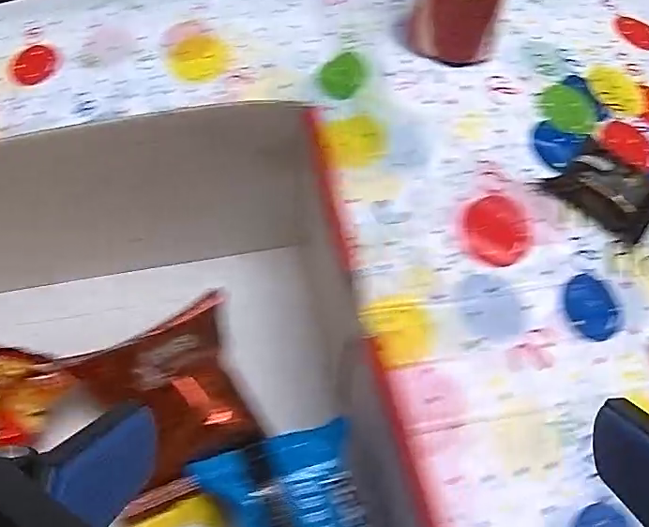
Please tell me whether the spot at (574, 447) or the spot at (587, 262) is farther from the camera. The spot at (587, 262) sits farther back.
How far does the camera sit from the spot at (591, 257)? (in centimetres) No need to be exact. About 40 cm from the camera.
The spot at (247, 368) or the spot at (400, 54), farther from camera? I think the spot at (400, 54).
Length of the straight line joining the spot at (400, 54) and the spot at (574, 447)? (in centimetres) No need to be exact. roughly 31 cm
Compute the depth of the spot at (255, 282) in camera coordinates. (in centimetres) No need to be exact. It's about 38 cm away.
